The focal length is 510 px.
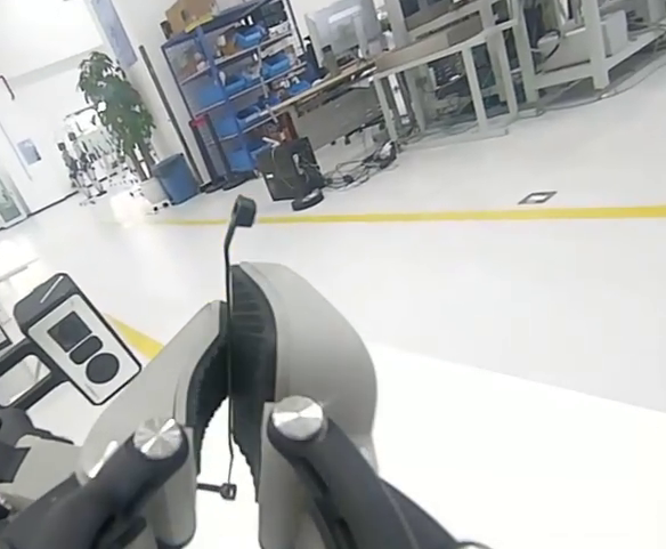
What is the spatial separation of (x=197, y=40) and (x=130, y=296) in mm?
2614

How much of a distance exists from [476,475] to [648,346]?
1.317 metres

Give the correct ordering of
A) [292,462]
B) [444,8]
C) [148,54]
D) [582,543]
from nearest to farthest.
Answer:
[292,462] < [582,543] < [444,8] < [148,54]

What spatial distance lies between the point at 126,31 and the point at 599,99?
12.842 feet

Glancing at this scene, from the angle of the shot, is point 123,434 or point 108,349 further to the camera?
point 108,349

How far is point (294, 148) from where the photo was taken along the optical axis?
397.3 centimetres

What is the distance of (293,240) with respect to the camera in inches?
127.14

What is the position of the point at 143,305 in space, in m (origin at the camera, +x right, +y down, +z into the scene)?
(-1.247, 0.202, 3.101)

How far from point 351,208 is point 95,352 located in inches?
126.08

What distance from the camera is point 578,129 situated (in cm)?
319.0

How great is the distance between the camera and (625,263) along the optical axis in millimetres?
1886

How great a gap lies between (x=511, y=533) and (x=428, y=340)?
1.495 metres

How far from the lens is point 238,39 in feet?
15.383

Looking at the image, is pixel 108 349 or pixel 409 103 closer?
pixel 108 349

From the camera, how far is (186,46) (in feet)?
15.394

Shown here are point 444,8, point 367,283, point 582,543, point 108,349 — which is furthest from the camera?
point 444,8

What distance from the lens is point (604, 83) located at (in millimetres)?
3505

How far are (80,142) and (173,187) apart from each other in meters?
1.680

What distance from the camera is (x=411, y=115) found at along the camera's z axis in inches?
172.44

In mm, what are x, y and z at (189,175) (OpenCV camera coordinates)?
(-1594, -1065, 5339)

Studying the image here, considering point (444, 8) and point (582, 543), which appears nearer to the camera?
point (582, 543)

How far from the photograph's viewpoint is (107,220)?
5.655m

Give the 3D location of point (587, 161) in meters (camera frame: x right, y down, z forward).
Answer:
(1.145, -0.523, 2.743)
